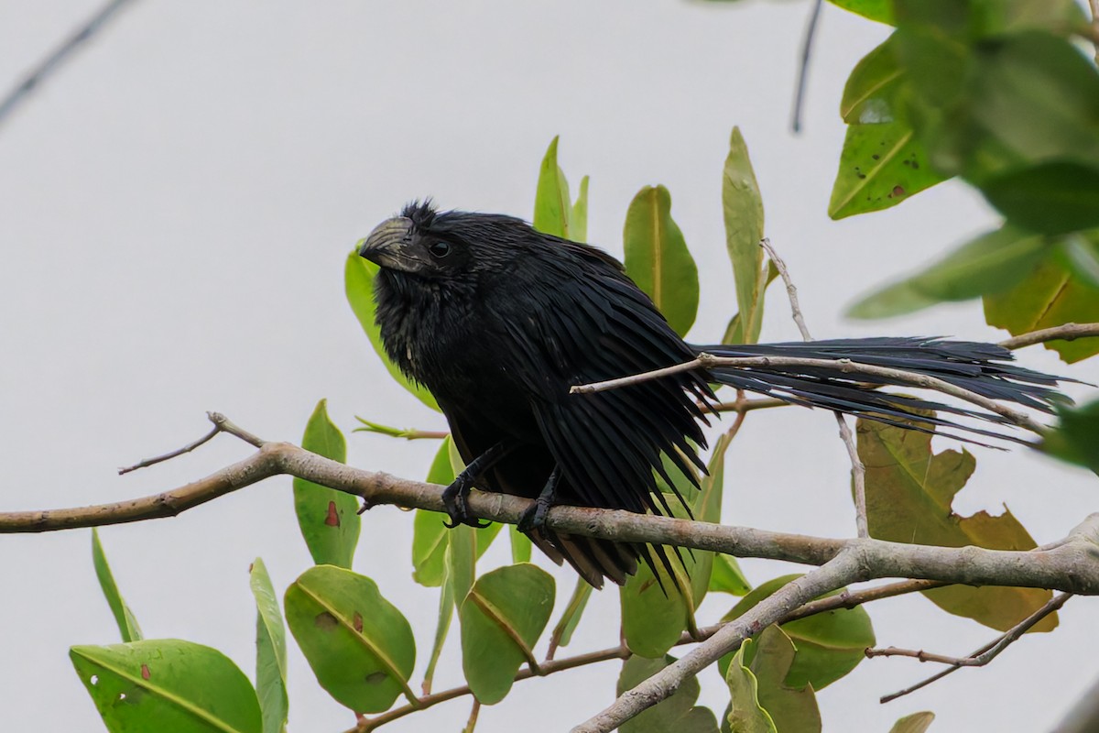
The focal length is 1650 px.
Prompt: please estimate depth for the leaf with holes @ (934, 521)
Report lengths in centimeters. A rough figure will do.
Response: 77 centimeters

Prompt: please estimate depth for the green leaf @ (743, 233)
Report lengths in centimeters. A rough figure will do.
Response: 82 centimeters

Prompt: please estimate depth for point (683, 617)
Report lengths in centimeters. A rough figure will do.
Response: 74 centimeters

